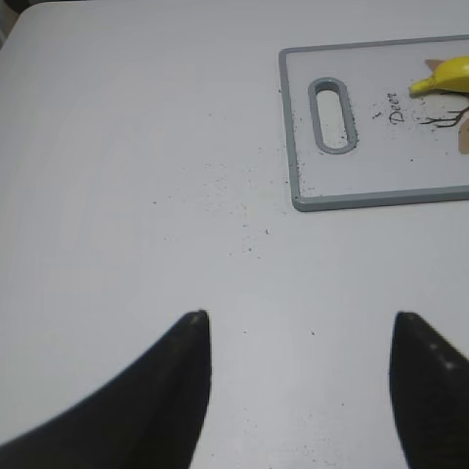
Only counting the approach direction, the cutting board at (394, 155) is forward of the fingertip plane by 0.336 m.
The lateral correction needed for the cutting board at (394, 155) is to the right.
